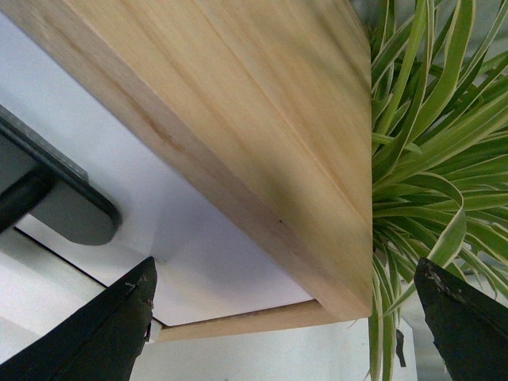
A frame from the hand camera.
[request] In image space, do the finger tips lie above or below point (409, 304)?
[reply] above
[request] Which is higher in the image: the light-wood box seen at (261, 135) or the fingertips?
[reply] the light-wood box seen at (261, 135)
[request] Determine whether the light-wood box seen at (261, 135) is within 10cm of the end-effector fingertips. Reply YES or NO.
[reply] YES
